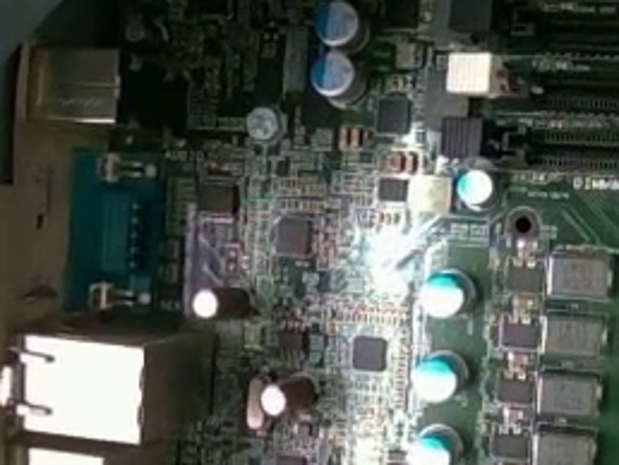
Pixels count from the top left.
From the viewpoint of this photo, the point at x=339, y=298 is 18.1 cm away.
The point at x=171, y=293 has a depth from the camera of 19.2 cm.
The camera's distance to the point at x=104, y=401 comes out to 16.3 cm.
